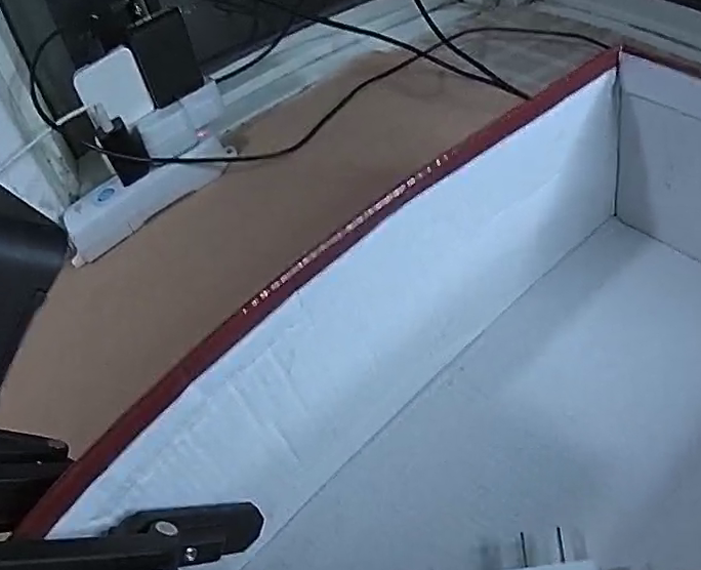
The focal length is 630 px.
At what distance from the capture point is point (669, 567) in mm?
185

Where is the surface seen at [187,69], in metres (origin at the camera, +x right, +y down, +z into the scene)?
(-0.124, -0.160, 0.436)

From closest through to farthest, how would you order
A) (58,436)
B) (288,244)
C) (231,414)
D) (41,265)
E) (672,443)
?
(41,265), (231,414), (672,443), (58,436), (288,244)

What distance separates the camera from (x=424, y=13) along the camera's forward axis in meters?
0.570

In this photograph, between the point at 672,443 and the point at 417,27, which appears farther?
the point at 417,27

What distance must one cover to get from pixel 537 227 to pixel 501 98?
198 mm

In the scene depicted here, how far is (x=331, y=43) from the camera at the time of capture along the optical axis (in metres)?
0.548

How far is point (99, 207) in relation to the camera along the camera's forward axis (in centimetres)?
42.4

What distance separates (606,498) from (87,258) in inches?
14.52

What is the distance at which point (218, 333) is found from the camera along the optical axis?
18.3cm

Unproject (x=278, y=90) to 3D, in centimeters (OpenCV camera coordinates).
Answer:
(-6.6, -16.5, 51.8)

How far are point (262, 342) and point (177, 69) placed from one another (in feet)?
1.037

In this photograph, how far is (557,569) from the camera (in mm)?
176

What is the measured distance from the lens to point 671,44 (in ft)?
1.507

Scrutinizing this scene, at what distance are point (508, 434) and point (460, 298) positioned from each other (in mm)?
59

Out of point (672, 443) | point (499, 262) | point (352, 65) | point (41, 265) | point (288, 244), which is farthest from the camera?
point (352, 65)

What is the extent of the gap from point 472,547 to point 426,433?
54 mm

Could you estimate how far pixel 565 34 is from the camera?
0.495 meters

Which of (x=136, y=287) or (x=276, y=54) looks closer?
(x=136, y=287)

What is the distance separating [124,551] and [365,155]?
12.36 inches

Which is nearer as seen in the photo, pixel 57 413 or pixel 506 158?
pixel 506 158

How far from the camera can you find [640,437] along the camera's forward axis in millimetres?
225

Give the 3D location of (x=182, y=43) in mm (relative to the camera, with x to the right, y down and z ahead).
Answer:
(-127, -178, 427)
